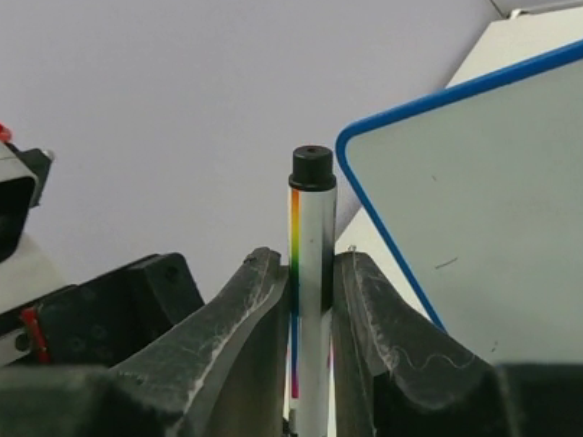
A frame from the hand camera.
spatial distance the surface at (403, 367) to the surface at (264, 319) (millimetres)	26
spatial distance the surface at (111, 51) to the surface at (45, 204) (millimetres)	189
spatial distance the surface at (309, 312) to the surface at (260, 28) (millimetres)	695
